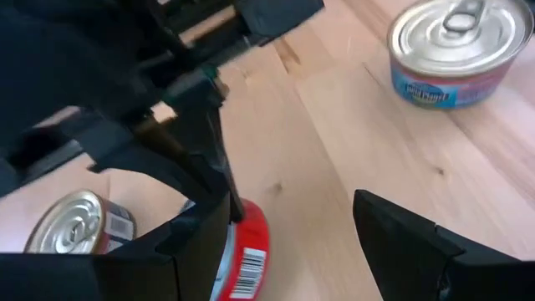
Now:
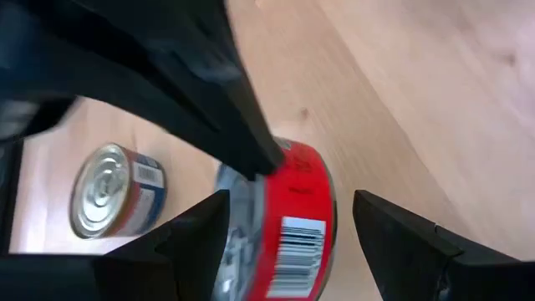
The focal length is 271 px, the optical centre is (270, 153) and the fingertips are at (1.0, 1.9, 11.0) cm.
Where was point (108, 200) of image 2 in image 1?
[71, 249]
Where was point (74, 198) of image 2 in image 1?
[32, 243]
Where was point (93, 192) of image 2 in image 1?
[56, 239]
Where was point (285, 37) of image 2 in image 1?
[268, 117]
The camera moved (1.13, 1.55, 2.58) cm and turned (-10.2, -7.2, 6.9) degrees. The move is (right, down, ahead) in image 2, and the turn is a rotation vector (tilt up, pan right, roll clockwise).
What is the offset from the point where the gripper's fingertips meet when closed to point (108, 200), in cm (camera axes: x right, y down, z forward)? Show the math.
In image 1: (71, 249)
Lens distortion: small
Without the rotation = (71, 249) rotated by (10.2, 7.2, -6.9) degrees = (136, 211)
Parallax in x = 136 - 108 = 28 px
Pixels from centre = 136 - 270 = -134 px
Depth = (focal length × move right - pixels from centre × move ahead) / parallax = (271 × 1.13 - (-134) × 2.58) / 28 = (306.23 - (-345.72)) / 28 = 651.95 / 28 = 23.3 cm
Right of the camera ≈ -14.1 cm
Down from the camera ≈ 4.0 cm
Offset = (right, down, depth) - fingertips = (-14.1, 4.0, 23.3) - (1.0, 1.9, 11.0) = (-15.1, 2.1, 12.3) cm
Between the fingers? no
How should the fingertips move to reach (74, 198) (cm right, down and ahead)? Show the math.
In image 1: (32, 243)
Lens distortion: small
Without the rotation = (32, 243) rotated by (10.2, 7.2, -6.9) degrees = (103, 208)
Parallax in x = 103 - 74 = 29 px
Pixels from centre = 103 - 270 = -167 px
Depth = (focal length × move right - pixels from centre × move ahead) / parallax = (271 × 1.13 - (-167) × 2.58) / 29 = (306.23 - (-430.86)) / 29 = 737.09 / 29 = 25.4 cm
Right of the camera ≈ -18.5 cm
Down from the camera ≈ 4.3 cm
Offset = (right, down, depth) - fingertips = (-18.5, 4.3, 25.4) - (1.0, 1.9, 11.0) = (-19.5, 2.4, 14.4) cm
Between the fingers? no
